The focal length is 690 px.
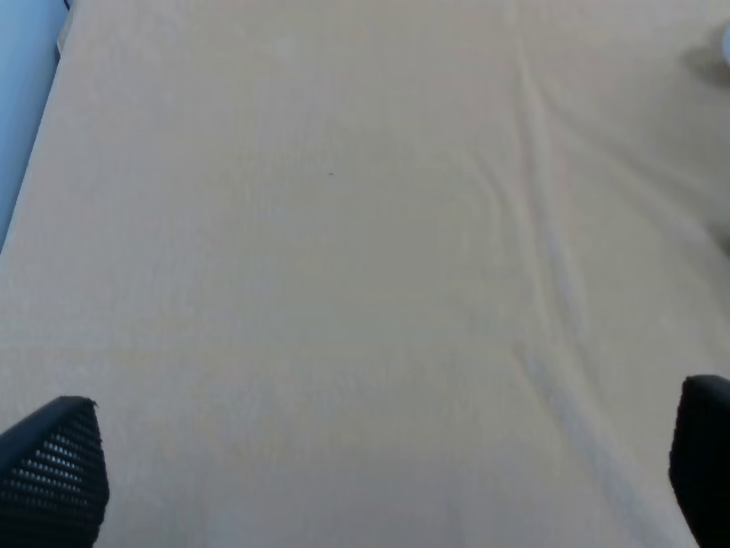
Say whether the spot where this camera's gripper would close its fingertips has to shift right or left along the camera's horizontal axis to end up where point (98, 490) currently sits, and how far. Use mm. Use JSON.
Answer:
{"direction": "left", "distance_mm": 49}

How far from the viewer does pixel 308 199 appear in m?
0.475

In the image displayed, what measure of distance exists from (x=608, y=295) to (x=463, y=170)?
129 mm

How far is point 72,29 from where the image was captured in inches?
23.48

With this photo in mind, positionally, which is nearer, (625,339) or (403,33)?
(625,339)

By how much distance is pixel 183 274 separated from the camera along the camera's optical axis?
0.450 metres

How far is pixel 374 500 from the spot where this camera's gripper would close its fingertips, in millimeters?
257

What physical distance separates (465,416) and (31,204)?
0.334m

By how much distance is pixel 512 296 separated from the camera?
1.376 feet

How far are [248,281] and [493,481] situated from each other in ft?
0.631

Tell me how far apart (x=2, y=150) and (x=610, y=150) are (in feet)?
1.378

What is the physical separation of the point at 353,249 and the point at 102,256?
0.167 metres

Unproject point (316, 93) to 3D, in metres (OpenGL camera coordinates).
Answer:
(-0.039, 0.138, -0.530)

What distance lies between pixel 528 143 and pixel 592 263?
105 millimetres

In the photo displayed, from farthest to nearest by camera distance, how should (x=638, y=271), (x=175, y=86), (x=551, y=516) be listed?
(x=175, y=86), (x=638, y=271), (x=551, y=516)

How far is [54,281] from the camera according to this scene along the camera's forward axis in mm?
455

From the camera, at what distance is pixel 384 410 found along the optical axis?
1.271ft

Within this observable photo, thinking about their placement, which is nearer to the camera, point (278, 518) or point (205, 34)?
point (278, 518)

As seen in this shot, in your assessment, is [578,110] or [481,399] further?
[578,110]

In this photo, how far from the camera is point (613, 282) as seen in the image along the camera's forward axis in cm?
41.9

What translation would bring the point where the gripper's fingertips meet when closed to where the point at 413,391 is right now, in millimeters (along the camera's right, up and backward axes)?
(22, -37, -272)

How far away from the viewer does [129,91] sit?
1.796 ft

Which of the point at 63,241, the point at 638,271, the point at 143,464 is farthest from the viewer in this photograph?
the point at 63,241

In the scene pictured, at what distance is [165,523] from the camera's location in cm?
36.6

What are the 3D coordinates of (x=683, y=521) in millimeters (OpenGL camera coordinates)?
(154, -120, -343)

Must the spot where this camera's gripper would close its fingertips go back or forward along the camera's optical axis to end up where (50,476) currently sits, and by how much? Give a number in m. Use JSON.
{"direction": "back", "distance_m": 0.018}

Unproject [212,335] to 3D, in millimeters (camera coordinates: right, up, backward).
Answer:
(-95, -36, -424)
